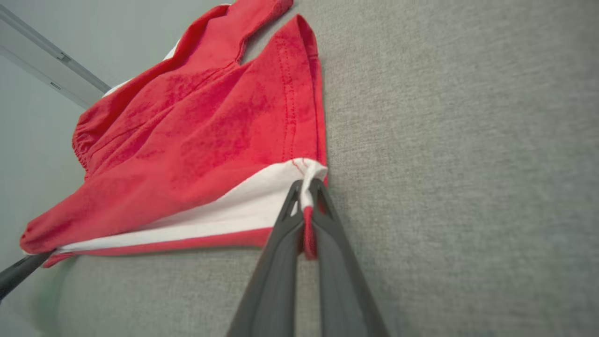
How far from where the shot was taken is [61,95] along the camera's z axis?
83.8 cm

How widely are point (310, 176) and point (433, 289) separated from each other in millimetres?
61

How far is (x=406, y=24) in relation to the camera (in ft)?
0.462

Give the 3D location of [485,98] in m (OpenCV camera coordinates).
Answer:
(0.081, -0.029, 0.097)

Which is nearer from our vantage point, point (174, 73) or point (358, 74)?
point (358, 74)

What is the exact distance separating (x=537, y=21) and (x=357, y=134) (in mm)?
100

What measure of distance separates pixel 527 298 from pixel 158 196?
0.189 metres

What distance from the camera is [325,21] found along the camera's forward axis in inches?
7.35

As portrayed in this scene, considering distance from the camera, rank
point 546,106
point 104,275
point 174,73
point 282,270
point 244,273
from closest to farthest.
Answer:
point 282,270, point 546,106, point 244,273, point 104,275, point 174,73

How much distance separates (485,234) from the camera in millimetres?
79

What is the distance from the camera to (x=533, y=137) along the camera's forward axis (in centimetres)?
8.3

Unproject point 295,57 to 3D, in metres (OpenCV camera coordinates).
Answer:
(-0.002, -0.068, 0.142)

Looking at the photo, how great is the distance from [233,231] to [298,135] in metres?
0.064

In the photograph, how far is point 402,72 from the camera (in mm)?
124

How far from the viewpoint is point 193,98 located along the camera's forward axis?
18.1 centimetres

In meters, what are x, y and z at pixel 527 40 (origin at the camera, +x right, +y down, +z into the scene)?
(0.105, -0.058, 0.100)

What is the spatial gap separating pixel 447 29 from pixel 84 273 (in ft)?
1.092

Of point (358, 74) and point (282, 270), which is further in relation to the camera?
point (358, 74)

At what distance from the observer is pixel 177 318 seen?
130 mm

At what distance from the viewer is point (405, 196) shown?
96mm

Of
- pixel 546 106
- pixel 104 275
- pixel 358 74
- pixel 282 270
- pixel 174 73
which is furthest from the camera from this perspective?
pixel 174 73

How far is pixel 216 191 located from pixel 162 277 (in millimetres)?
69
